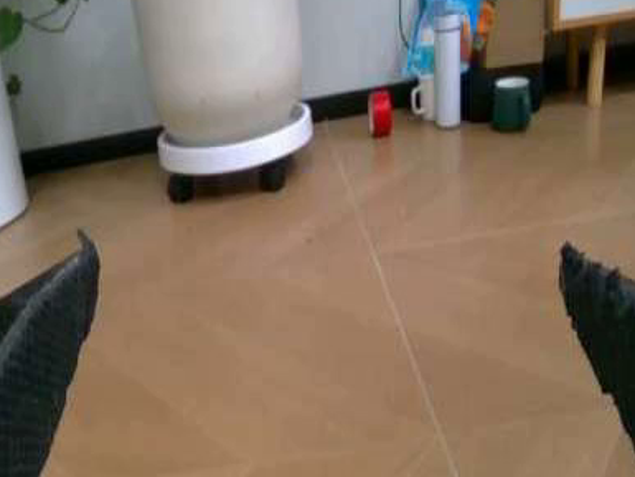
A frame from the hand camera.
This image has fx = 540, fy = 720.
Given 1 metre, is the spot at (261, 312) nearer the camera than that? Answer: Yes.
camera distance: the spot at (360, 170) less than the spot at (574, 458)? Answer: No.
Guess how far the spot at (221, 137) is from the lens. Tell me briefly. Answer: Looks like 1.217 metres.
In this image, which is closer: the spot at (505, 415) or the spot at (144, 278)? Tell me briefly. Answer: The spot at (505, 415), it seems.
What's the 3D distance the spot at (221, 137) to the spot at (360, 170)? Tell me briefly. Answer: 0.343 metres or so.
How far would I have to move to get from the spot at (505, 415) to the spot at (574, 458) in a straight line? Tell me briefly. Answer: It's about 0.078 metres.
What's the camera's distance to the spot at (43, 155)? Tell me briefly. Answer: Somewhere near 1.687 metres.
